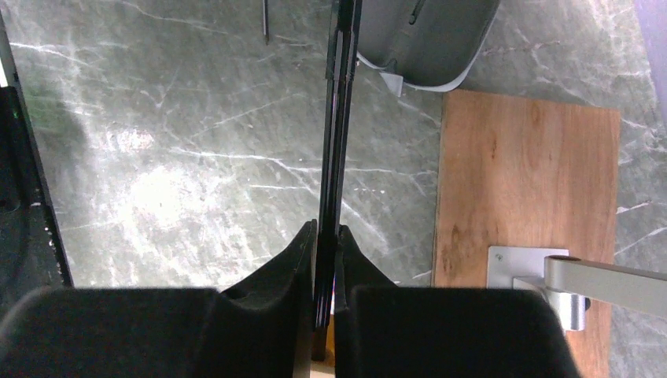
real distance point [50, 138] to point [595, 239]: 601 millimeters
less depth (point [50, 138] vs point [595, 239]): point [50, 138]
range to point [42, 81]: 329 millimeters
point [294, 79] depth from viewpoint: 365 millimeters
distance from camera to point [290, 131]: 363 millimeters
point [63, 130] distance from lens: 331 millimeters
